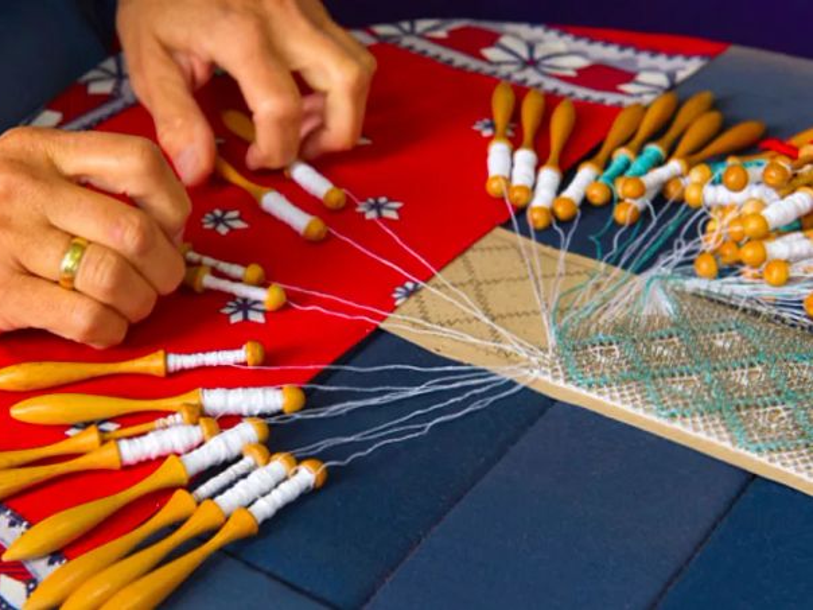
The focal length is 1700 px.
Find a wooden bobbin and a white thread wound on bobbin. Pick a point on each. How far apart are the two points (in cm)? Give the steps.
Wooden bobbin: pixel (123, 407), depth ≈ 65.2 cm
White thread wound on bobbin: pixel (159, 443), depth ≈ 63.4 cm
Gap across the image ≈ 2.0 cm
Depth gap = 65.2 - 63.4 = 1.8 cm
Distance = sqrt(gap across the image^2 + depth gap^2) = sqrt(2.0^2 + 1.8^2) = 2.7 cm
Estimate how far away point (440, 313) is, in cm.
70.9
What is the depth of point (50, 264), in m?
0.666
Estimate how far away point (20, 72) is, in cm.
87.1
